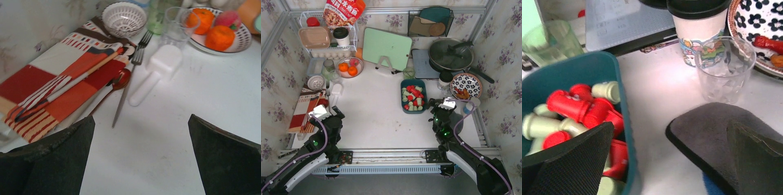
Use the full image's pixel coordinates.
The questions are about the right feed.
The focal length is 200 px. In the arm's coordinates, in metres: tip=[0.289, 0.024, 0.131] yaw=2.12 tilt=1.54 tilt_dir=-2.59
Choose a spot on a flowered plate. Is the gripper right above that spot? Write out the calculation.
Flowered plate: at (781, 10)
Going straight down, the gripper lands at: (683, 178)
Error right in the image ≈ 0.178 m
Error up in the image ≈ 0.241 m
Image right, in the arm's axes = (cos(yaw), sin(yaw)) = (cos(2.12), sin(2.12)) = (-0.522, 0.853)
Image up, in the arm's axes = (-sin(yaw), cos(yaw)) = (-0.853, -0.522)
Move = error right × image right + error up × image up = 0.178 × (-0.522, 0.853) + 0.241 × (-0.853, -0.522) = (-0.298, 0.026) m
Goal = tip + move = (0.289, 0.024) + (-0.298, 0.026) = (-0.009, 0.050) m
Length of the move = √((-0.298)² + 0.026²) = 0.299 m
Lined up (within 0.02 m)? 0.299 ≥ 0.02, so no
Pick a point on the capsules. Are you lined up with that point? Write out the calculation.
Capsules: at (581, 106)
Going straight down, the gripper lands at: (683, 178)
Error right in the image ≈ -0.127 m
Error up in the image ≈ 0.084 m
Image right, in the arm's axes = (cos(yaw), sin(yaw)) = (cos(2.12), sin(2.12)) = (-0.522, 0.853)
Image up, in the arm's axes = (-sin(yaw), cos(yaw)) = (-0.853, -0.522)
Move = error right × image right + error up × image up = -0.127 × (-0.522, 0.853) + 0.084 × (-0.853, -0.522) = (-0.005, -0.152) m
Goal = tip + move = (0.289, 0.024) + (-0.005, -0.152) = (0.284, -0.128) m
Length of the move = √((-0.005)² + (-0.152)²) = 0.152 m
Lined up (within 0.02 m)? 0.152 ≥ 0.02, so no
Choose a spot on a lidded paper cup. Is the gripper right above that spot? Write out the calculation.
Lidded paper cup: at (699, 20)
Going straight down, the gripper lands at: (683, 178)
Error right in the image ≈ 0.042 m
Error up in the image ≈ 0.168 m
Image right, in the arm's axes = (cos(yaw), sin(yaw)) = (cos(2.12), sin(2.12)) = (-0.522, 0.853)
Image up, in the arm's axes = (-sin(yaw), cos(yaw)) = (-0.853, -0.522)
Move = error right × image right + error up × image up = 0.042 × (-0.522, 0.853) + 0.168 × (-0.853, -0.522) = (-0.165, -0.052) m
Goal = tip + move = (0.289, 0.024) + (-0.165, -0.052) = (0.124, -0.028) m
Length of the move = √((-0.165)² + (-0.052)²) = 0.173 m
Lined up (within 0.02 m)? 0.173 ≥ 0.02, so no
